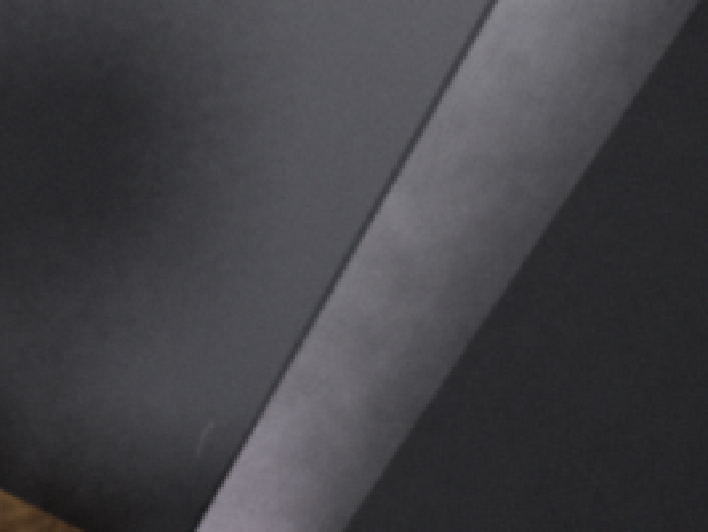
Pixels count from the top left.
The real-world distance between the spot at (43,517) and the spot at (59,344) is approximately 4.8 cm.
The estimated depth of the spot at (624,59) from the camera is 94.5 cm.
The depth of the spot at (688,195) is 79.9 cm.
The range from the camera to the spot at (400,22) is 17.9 cm.
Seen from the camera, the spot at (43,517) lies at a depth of 24.0 cm.
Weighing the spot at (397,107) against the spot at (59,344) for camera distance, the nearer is the spot at (397,107).
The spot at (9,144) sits 19.2 cm from the camera.
